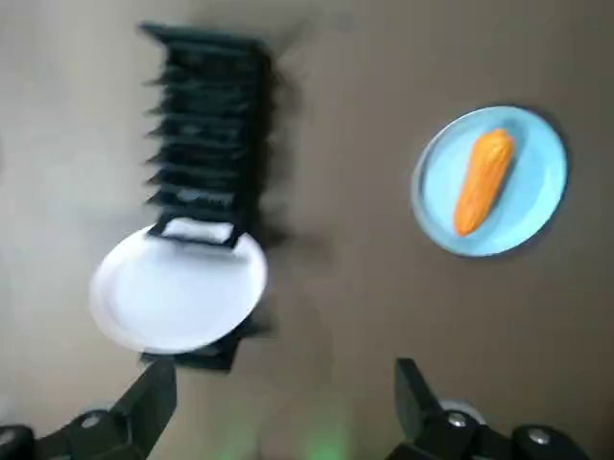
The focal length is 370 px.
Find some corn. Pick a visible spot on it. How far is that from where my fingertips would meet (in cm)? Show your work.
Where the fingertips would meet: pixel (287, 361), depth ≈ 15.6 cm
Corn: pixel (484, 180), depth ≈ 44.3 cm
Ahead = object depth − fingertip depth = 44.3 − 15.6 = 28.7 cm
Right of the fingertips ≈ 21.9 cm
Down from the fingertips ≈ -11.6 cm
Distance = √(ahead² + right² + down²) = √(28.7² + 21.9² + (-11.6)²) = 37.9 cm
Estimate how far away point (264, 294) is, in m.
0.535
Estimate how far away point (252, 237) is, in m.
0.505
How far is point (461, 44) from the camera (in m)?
0.427
